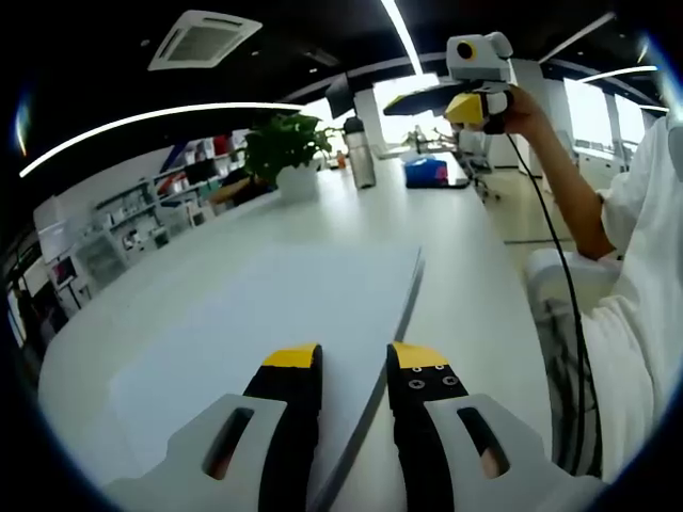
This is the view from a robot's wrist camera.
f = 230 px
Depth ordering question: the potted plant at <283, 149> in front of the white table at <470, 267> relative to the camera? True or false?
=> false
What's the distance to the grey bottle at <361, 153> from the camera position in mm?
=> 662 millimeters
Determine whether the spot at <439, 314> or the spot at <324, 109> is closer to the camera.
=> the spot at <439, 314>
